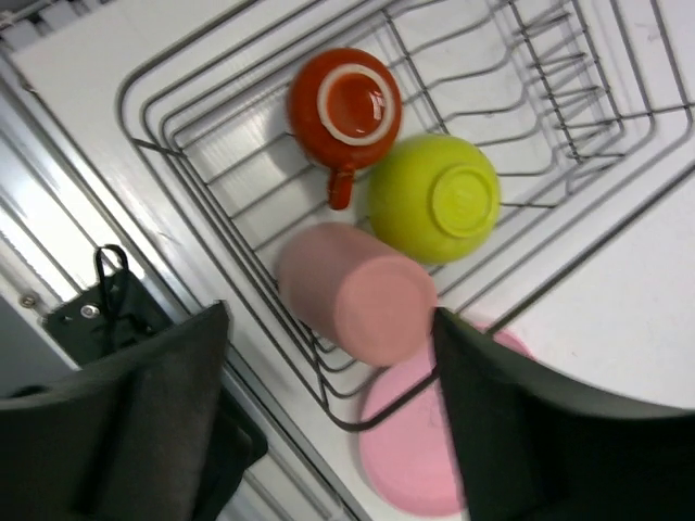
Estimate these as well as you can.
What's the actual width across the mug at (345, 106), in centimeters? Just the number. 7.4
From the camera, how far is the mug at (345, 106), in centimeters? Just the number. 26.9
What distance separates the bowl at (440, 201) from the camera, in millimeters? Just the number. 301
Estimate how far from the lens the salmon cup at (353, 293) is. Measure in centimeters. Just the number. 21.8
